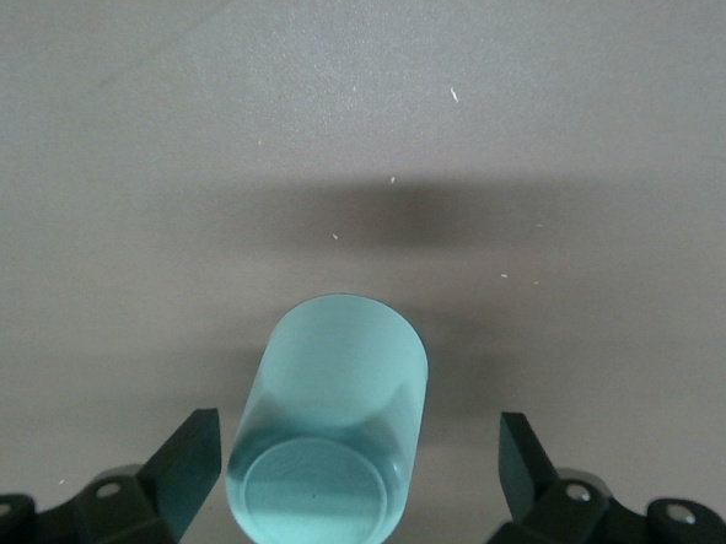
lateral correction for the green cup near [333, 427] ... Left 0.7 cm.
